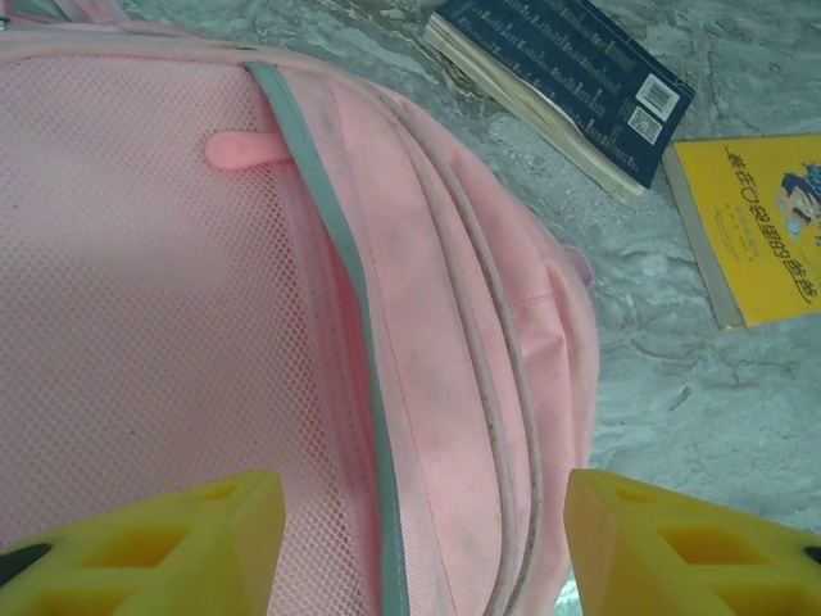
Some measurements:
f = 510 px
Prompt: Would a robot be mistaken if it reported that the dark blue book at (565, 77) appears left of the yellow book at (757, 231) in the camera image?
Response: No.

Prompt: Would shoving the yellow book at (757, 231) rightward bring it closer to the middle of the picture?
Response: No.

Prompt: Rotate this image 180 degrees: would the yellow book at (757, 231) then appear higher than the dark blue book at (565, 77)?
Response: Yes.

